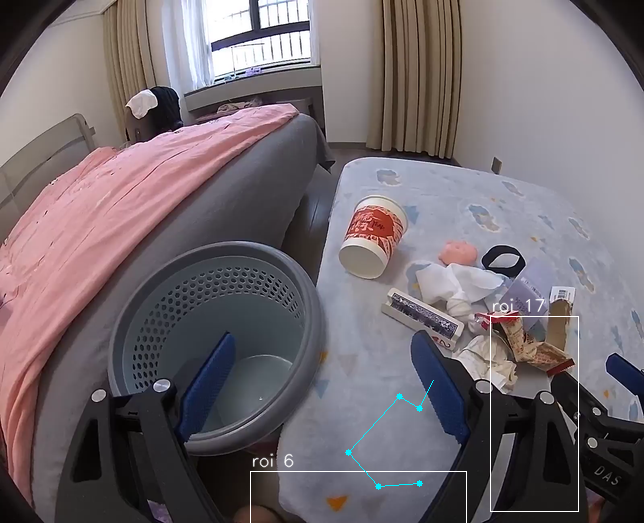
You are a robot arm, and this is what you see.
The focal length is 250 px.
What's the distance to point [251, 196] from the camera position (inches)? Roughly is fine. 21
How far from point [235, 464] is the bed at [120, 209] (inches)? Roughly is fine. 25
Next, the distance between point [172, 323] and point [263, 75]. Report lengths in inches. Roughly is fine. 90
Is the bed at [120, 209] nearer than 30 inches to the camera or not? yes
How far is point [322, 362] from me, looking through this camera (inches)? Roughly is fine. 9
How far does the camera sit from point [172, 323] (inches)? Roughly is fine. 13
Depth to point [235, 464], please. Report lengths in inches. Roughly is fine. 19
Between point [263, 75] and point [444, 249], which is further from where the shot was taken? point [263, 75]
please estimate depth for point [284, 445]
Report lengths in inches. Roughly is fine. 6
